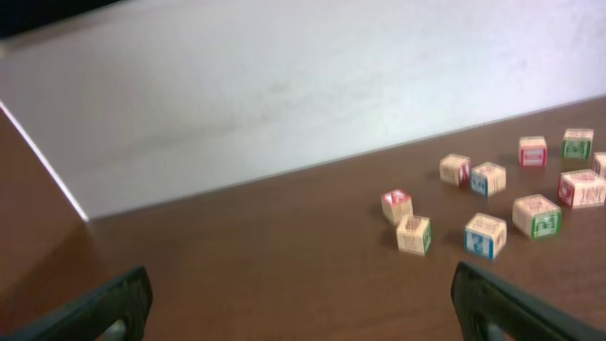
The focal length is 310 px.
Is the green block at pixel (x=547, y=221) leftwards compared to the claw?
no

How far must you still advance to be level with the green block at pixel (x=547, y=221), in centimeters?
about 20 cm

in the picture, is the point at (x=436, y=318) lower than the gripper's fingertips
yes

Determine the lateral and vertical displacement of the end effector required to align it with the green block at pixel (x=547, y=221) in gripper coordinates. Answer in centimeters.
right by 26 cm / down by 12 cm

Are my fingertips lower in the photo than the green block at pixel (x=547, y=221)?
yes

